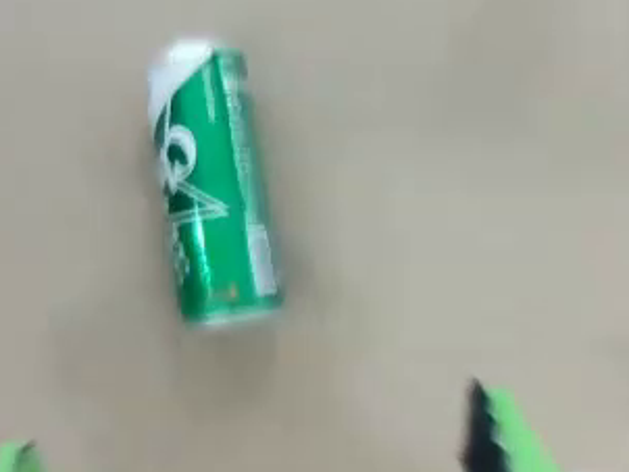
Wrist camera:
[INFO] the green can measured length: 5.3 inches
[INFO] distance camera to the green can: 13.6 inches
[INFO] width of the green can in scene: 2.0 inches
